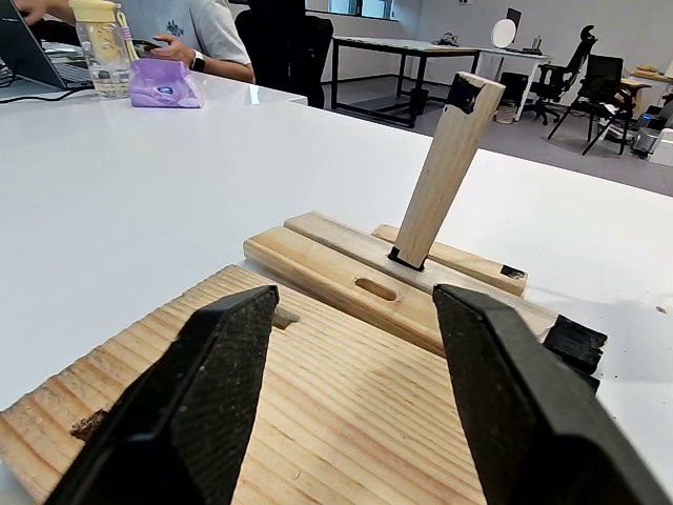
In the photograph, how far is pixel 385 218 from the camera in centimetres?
33.2

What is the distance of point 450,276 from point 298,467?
0.509ft

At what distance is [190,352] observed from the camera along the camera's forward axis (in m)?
0.060

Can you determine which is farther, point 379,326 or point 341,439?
point 379,326

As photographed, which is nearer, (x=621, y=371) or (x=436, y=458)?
(x=436, y=458)

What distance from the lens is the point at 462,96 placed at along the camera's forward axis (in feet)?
0.560

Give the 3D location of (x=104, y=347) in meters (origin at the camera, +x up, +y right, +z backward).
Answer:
(-0.036, -0.115, -0.153)

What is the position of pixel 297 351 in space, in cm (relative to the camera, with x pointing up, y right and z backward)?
(-4.1, -2.4, -16.3)

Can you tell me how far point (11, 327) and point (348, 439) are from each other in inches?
8.59

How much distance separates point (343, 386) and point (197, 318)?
97 mm

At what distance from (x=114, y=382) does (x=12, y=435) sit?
36 mm

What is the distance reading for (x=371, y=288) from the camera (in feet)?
0.685

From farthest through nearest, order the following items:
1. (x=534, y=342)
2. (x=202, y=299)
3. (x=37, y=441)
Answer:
(x=202, y=299)
(x=37, y=441)
(x=534, y=342)

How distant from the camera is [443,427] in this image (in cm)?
13.8

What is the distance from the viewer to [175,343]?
63mm

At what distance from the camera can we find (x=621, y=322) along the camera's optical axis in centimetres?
23.2

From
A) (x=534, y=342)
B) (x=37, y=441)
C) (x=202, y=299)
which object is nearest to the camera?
(x=534, y=342)

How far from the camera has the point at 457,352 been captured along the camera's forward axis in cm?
8.2

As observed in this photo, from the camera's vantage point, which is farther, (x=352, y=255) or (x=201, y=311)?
(x=352, y=255)

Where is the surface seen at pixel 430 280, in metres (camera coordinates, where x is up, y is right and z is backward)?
(-0.006, 0.058, -0.215)

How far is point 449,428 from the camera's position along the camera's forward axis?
0.451 ft

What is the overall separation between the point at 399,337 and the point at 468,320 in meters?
0.113
